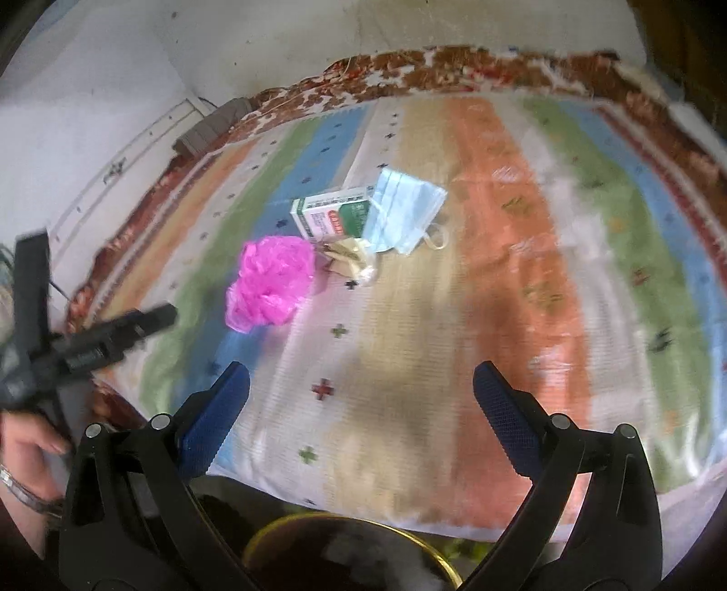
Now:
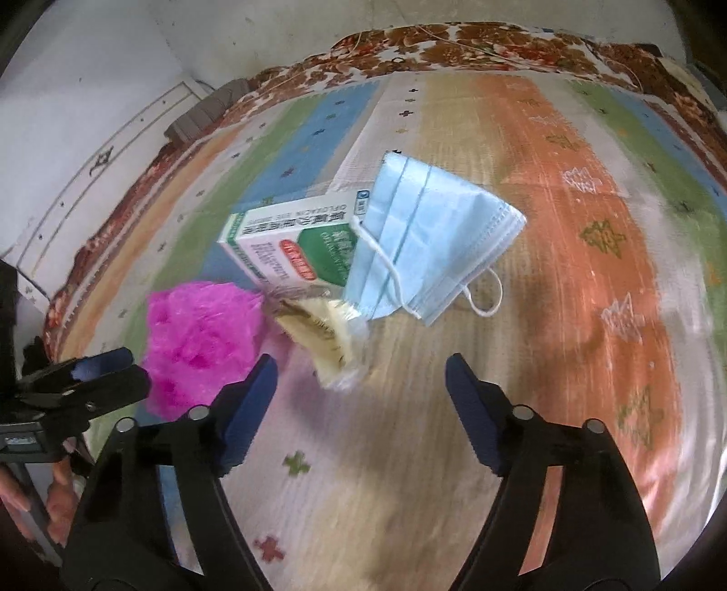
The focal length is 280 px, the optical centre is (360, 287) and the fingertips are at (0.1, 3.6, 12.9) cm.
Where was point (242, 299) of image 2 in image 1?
[304, 244]
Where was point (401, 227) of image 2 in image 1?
[389, 200]
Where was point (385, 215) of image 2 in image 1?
[382, 195]
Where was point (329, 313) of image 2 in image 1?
[355, 246]
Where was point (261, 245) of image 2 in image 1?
[317, 214]
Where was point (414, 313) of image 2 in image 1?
[399, 249]
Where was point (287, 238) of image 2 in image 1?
[333, 209]
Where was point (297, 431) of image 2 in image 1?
[337, 314]
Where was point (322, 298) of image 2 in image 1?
[352, 238]
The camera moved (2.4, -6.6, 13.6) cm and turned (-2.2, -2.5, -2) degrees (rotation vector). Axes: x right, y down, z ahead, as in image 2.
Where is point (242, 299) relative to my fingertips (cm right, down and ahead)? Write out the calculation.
Same point in image 1: (304, 244)
Lens distortion: small
With the camera's turn undone = (304, 244) rotated by (2.2, 2.5, 2) degrees = (318, 232)
Parallax in x = 318 − 242 = 76 px
Pixels from centre = 318 − 360 = -42 px
Depth = (focal length × move right − pixels from centre × move ahead) ÷ parallax = (280 × 2.4 − (-42) × 13.6) ÷ 76 = (672 − (-571.2)) ÷ 76 = 1243.2 ÷ 76 = 16.4 cm
Right of the camera ≈ -7.4 cm
Down from the camera ≈ 0.8 cm
Offset = (right, down, depth) − fingertips = (-7.4, 0.8, 16.4) − (0.1, 3.6, 12.9) = (-7.5, -2.8, 3.5) cm
Between the fingers? no
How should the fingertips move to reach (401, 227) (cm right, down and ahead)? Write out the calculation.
Same point in image 1: (389, 200)
Lens distortion: too large to triangulate
Depth ≈ 11.7 cm
Right of the camera = (x − centre x) × depth ÷ focal length = (401 − 360) × 11.7 ÷ 280 = 1.7 cm
Down from the camera = (y − centre y) × depth ÷ focal length = (227 − 287) × 11.7 ÷ 280 = -2.5 cm
Offset = (right, down, depth) − fingertips = (1.7, -2.5, 11.7) − (0.1, 3.6, 12.9) = (1.6, -6.1, -1.2) cm
Between the fingers? no
